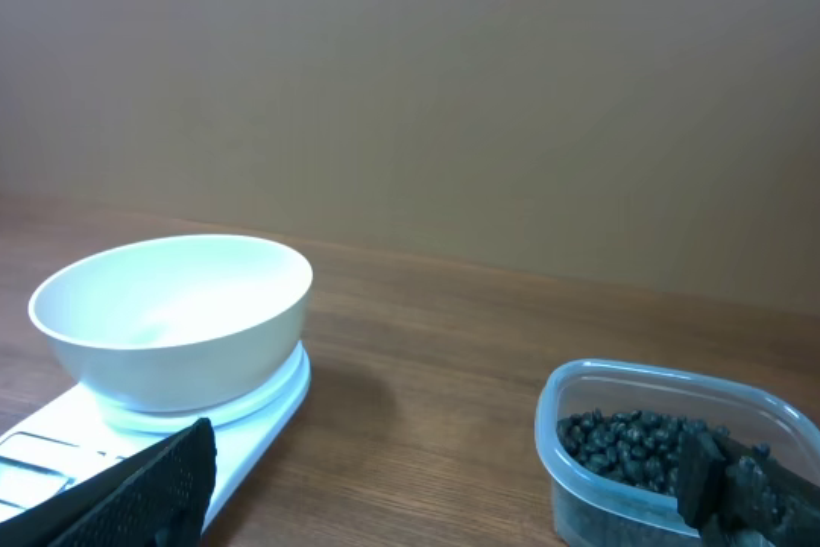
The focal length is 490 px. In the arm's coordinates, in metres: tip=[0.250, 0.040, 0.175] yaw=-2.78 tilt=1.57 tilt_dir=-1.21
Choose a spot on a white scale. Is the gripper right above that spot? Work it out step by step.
White scale: pixel (84, 433)
Where the gripper would land: below the picture
Offset right in the picture ≈ -0.222 m
Offset up in the picture ≈ 0.163 m
Picture right, in the arm's axes = (cos(yaw), sin(yaw)) = (cos(-2.78), sin(-2.78)) = (-0.935, -0.354)
Picture up, in the arm's axes = (-sin(yaw), cos(yaw)) = (0.354, -0.935)
Move = offset right * picture right + offset up * picture up = -0.222 * (-0.935, -0.354) + 0.163 * (0.354, -0.935) = (0.265, -0.074) m
New position = tip + move = (0.250, 0.040) + (0.265, -0.074) = (0.515, -0.034) m
Distance to move = sqrt(0.265^2 + (-0.074)^2) = 0.275 m
Lined up (within 0.02 m)? 0.275 >= 0.02, so no
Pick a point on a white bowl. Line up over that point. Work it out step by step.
White bowl: pixel (167, 318)
Where the gripper would land: below the picture
Offset right in the picture ≈ -0.219 m
Offset up in the picture ≈ 0.264 m
Picture right, in the arm's axes = (cos(yaw), sin(yaw)) = (cos(-2.78), sin(-2.78)) = (-0.935, -0.354)
Picture up, in the arm's axes = (-sin(yaw), cos(yaw)) = (0.354, -0.935)
Move = offset right * picture right + offset up * picture up = -0.219 * (-0.935, -0.354) + 0.264 * (0.354, -0.935) = (0.298, -0.169) m
New position = tip + move = (0.250, 0.040) + (0.298, -0.169) = (0.548, -0.129) m
Distance to move = sqrt(0.298^2 + (-0.169)^2) = 0.343 m
Already lined up (within 0.02 m)? 0.343 >= 0.02, so no
